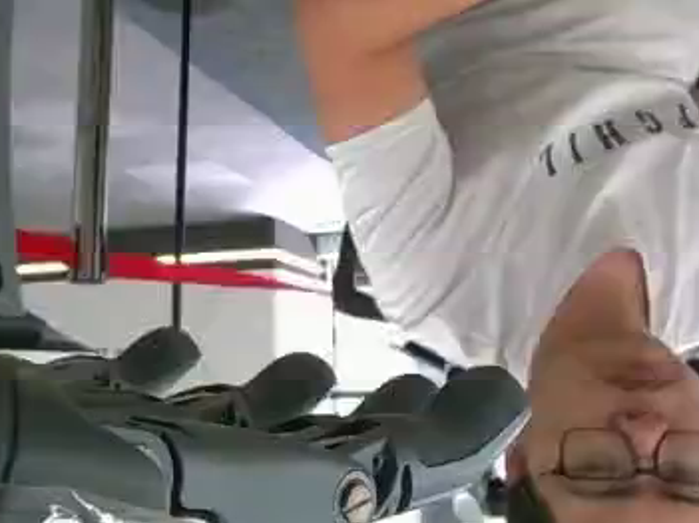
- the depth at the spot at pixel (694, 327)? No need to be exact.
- 3 feet
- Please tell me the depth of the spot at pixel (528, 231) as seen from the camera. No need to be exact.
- 3 feet
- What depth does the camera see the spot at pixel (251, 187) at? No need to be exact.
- 16 feet
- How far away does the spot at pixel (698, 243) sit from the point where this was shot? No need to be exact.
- 3 feet
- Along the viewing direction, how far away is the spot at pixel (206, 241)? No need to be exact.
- 19 feet
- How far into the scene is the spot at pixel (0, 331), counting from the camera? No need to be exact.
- 4 feet
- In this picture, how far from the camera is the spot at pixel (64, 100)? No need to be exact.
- 11 feet
